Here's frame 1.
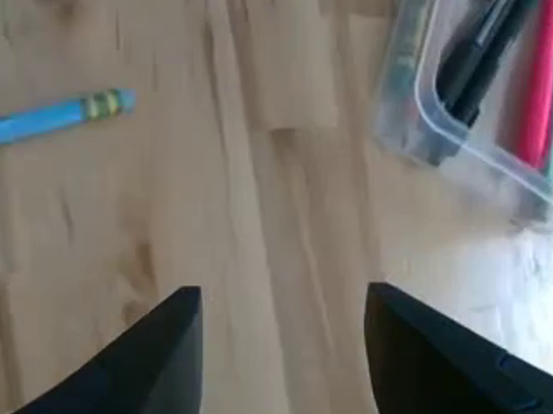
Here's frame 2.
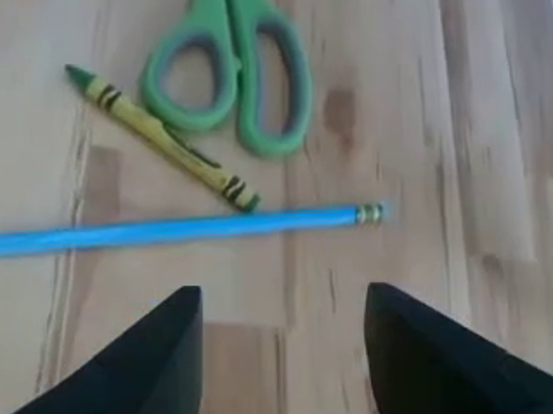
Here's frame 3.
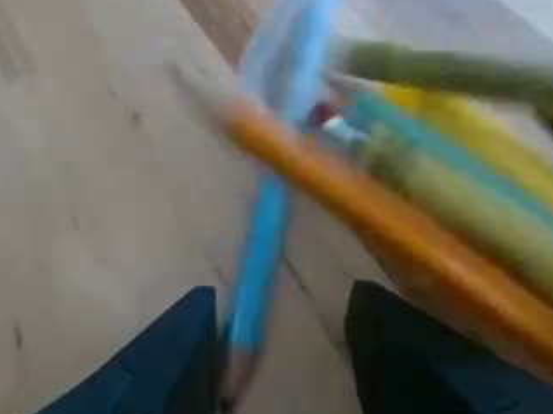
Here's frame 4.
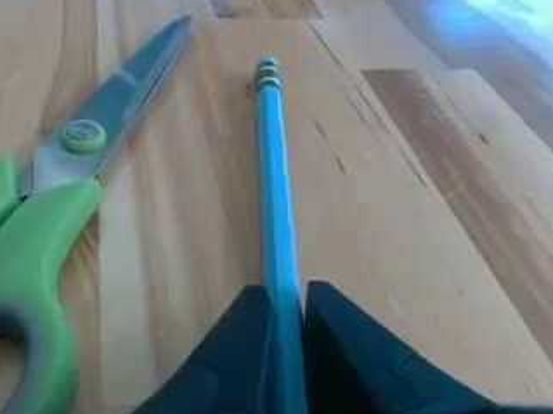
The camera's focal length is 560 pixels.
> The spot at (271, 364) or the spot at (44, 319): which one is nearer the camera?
spot at (271, 364)
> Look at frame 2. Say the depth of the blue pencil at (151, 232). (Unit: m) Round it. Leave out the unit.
0.21
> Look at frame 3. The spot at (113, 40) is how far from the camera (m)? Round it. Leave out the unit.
0.15
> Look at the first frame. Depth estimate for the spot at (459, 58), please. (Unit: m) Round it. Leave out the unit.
0.27
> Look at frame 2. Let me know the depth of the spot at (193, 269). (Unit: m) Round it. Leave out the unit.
0.21
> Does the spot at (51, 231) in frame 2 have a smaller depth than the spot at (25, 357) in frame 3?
no
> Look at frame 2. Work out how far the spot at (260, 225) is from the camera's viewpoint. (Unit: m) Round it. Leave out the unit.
0.23
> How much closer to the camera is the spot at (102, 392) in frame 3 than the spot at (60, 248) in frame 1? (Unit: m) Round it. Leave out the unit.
0.11
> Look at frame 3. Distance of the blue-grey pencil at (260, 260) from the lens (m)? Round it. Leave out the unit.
0.12
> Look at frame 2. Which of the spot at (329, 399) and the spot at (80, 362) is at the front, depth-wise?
spot at (80, 362)
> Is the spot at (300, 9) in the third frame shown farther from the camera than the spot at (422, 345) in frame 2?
yes
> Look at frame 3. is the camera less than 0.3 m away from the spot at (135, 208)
yes
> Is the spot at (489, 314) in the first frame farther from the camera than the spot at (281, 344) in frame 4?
yes
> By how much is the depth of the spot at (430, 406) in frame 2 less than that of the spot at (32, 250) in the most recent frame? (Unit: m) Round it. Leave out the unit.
0.04
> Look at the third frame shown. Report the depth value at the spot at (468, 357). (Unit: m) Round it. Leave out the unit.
0.07
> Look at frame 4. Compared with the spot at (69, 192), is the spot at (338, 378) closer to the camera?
yes
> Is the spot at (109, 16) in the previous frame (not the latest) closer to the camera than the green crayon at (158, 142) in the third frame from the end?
yes
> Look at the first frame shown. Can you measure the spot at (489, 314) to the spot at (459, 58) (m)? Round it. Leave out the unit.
0.12
